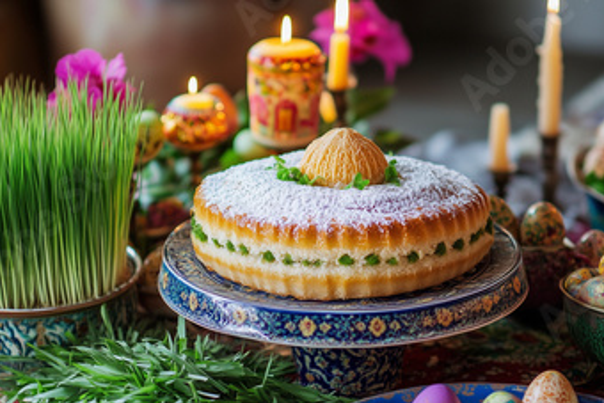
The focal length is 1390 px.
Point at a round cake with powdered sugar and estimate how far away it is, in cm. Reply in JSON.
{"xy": [341, 222], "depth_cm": 111.4}
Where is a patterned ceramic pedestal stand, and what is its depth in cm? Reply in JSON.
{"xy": [345, 323], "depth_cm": 108.5}
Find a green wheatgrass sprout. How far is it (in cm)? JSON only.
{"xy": [16, 190], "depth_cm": 119.8}
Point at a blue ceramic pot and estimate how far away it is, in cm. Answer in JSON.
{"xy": [11, 329], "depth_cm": 121.2}
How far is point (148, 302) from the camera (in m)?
1.327
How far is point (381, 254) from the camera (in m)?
1.114
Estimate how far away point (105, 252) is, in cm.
124.6
